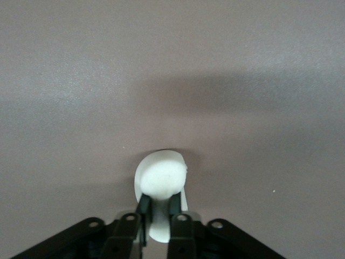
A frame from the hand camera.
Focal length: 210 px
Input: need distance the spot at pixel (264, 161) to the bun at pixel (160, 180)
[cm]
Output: 8.8
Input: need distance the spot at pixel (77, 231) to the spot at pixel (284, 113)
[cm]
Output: 16.2
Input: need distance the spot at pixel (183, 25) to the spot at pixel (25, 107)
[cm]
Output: 13.2
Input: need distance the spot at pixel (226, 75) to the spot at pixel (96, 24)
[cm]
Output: 10.1
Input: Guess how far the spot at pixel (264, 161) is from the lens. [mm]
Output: 172
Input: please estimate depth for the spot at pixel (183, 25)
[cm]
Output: 14.9
